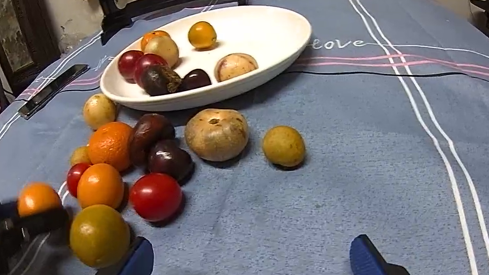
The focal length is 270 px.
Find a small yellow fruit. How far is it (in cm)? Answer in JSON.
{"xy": [282, 143], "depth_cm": 16.8}
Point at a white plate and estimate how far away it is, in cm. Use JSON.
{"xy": [270, 34], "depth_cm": 32.2}
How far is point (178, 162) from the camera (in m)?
0.176
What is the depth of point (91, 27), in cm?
122.3
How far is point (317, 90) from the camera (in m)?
0.230
